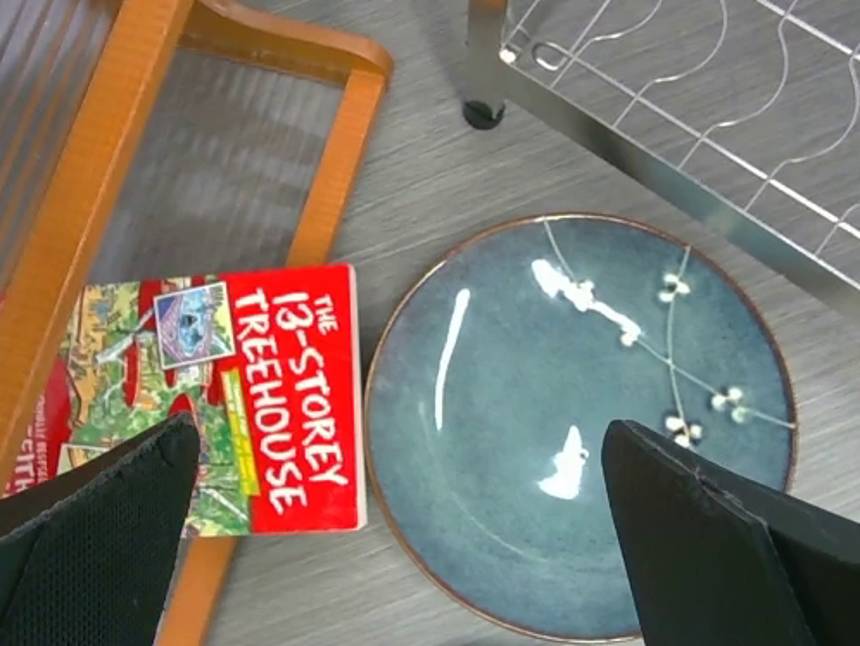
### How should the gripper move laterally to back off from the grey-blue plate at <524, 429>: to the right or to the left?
left

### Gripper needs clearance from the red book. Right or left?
right

